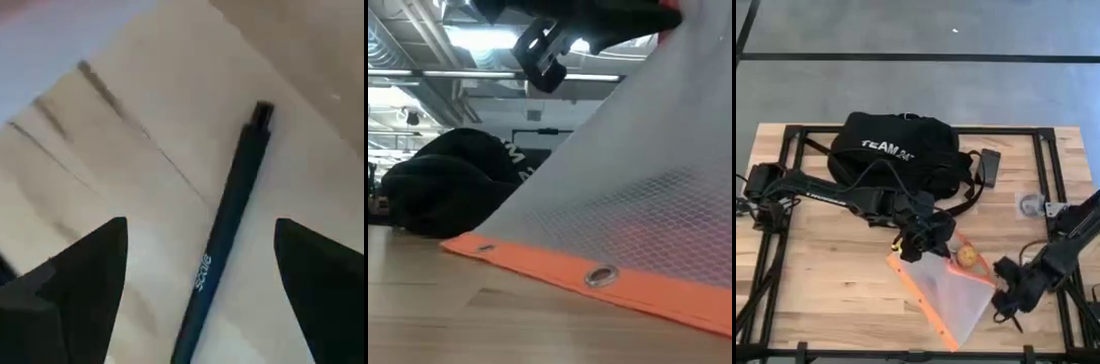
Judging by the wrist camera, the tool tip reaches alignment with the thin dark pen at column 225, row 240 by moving down.
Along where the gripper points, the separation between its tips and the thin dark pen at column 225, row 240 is 2.5 centimeters.
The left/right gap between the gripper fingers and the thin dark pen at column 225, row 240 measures 1.1 centimeters to the right.
